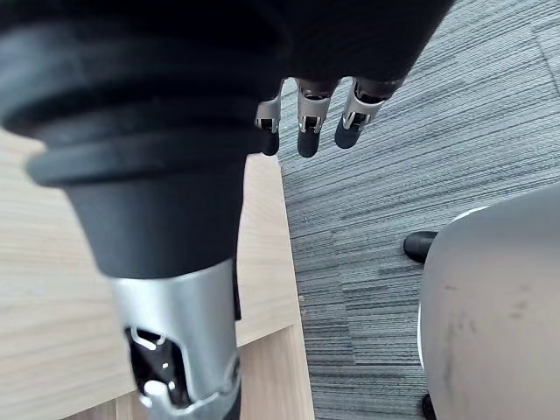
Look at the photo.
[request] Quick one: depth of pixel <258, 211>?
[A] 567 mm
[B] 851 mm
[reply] A
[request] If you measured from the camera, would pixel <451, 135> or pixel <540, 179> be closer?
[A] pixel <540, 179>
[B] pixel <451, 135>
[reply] A
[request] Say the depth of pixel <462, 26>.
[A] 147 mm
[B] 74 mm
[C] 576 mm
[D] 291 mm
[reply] C
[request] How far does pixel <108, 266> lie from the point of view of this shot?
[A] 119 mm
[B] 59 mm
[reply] B
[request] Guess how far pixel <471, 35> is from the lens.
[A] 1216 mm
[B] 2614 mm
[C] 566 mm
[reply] C
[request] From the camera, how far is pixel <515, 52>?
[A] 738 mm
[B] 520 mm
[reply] B
